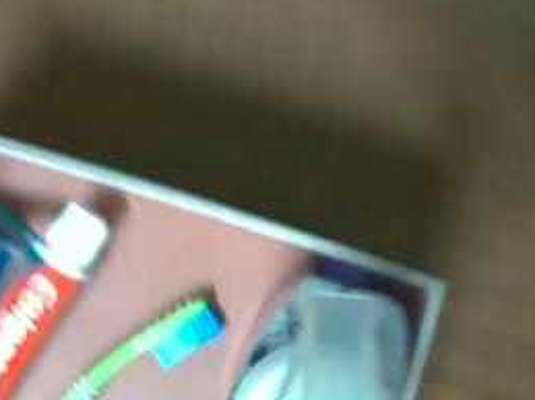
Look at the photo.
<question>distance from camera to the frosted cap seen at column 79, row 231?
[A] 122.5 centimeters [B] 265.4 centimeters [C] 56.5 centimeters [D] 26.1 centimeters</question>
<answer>D</answer>
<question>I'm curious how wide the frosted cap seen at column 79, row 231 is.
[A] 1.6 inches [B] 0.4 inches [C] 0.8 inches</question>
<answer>C</answer>
